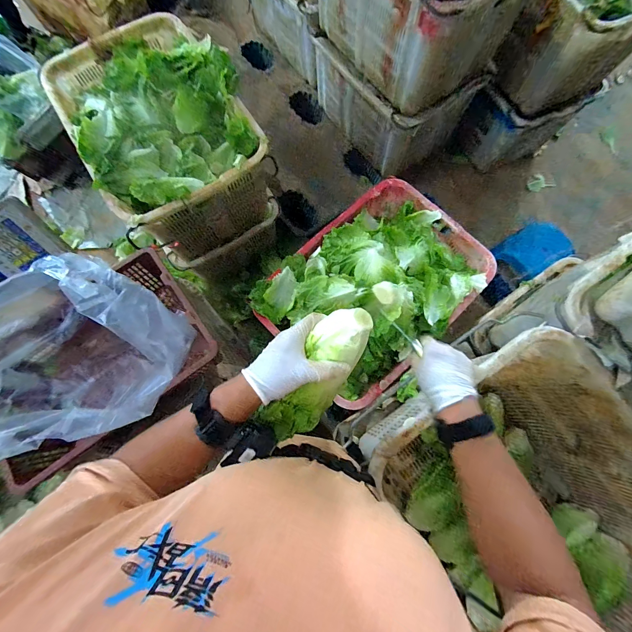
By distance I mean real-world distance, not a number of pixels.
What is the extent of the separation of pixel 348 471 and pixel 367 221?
848 mm

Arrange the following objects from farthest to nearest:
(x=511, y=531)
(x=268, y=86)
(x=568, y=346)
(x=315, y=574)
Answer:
(x=268, y=86)
(x=568, y=346)
(x=511, y=531)
(x=315, y=574)

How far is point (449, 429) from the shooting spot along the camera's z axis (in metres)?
0.366

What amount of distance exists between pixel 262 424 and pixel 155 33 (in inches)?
52.47

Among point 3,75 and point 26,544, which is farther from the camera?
point 3,75

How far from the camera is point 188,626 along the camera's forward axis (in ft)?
0.536

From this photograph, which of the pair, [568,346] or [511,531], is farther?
[568,346]

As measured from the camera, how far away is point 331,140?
1.520 metres

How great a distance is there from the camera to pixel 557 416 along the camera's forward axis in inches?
26.94

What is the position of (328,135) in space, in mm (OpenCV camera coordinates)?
(66, -957, 1526)

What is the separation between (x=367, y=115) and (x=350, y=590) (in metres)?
1.431

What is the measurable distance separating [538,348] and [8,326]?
1.046 metres

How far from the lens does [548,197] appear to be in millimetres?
1626

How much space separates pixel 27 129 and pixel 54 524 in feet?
5.632

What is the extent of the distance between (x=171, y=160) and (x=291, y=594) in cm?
96.5

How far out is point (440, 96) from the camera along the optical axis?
1.019 metres

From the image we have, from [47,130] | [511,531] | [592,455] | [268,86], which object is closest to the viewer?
[511,531]

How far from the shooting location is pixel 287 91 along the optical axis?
151.6cm

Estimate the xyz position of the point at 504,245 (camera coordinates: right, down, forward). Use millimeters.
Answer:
(806, -304, 1266)

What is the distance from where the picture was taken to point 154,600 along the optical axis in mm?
173

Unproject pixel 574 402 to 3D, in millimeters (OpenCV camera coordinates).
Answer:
(533, 179, 618)

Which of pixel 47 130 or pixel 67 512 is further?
pixel 47 130

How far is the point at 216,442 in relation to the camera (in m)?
0.330
